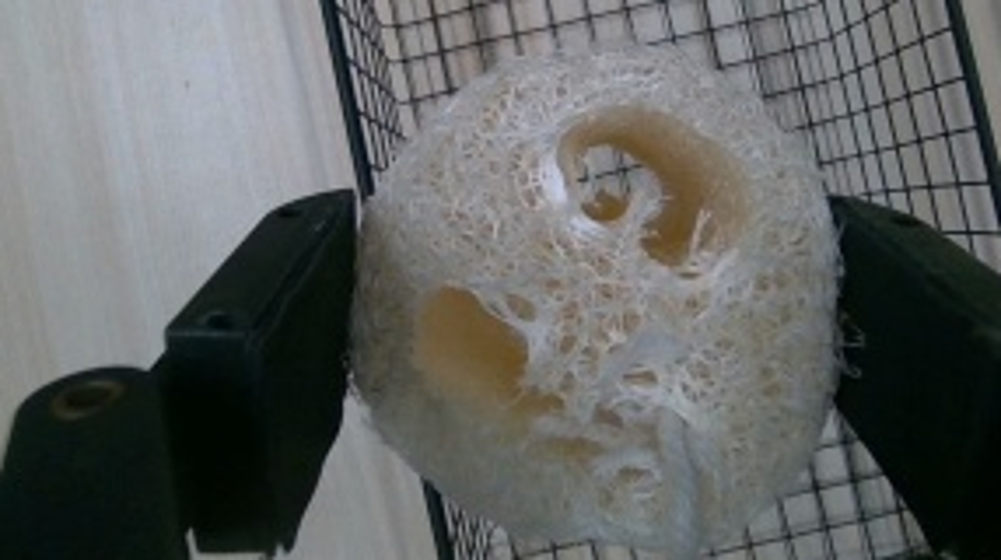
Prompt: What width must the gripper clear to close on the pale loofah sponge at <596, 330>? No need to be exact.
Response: 5 cm

